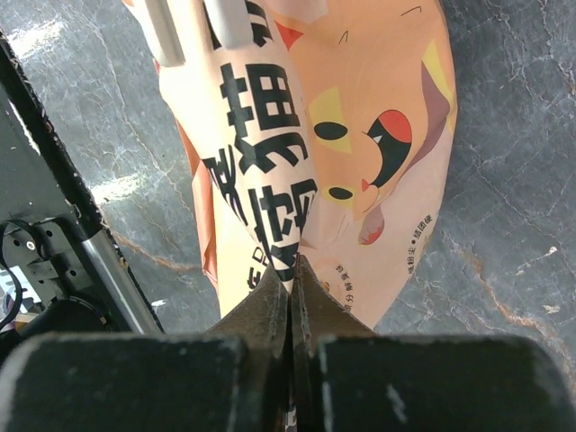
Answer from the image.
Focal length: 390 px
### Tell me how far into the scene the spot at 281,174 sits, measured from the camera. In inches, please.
4.1

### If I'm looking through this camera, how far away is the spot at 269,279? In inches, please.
4.5

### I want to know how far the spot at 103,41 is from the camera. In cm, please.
26.6

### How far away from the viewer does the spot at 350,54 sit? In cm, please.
14.5

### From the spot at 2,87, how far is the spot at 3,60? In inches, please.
0.8

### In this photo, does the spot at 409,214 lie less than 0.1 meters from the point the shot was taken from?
no

